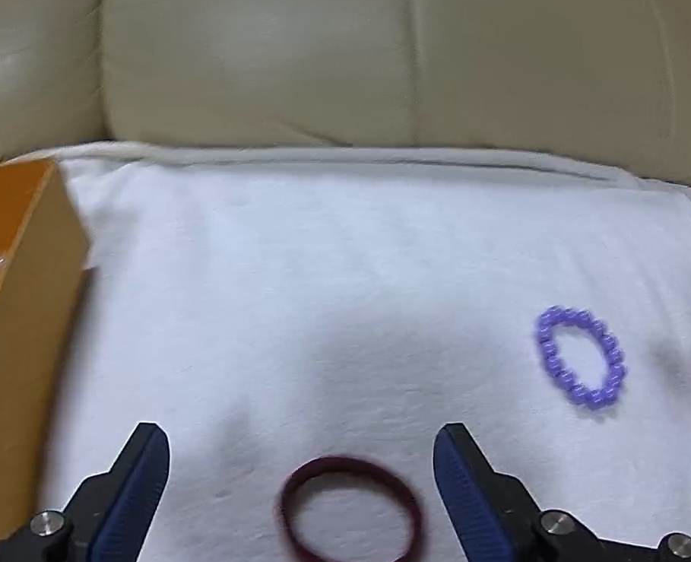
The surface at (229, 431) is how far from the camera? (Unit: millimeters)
173
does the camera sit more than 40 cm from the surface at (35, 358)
no
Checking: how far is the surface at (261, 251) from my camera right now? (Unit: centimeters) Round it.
25
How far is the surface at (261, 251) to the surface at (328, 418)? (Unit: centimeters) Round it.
11
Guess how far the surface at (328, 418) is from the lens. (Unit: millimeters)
181
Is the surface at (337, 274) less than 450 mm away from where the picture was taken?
yes
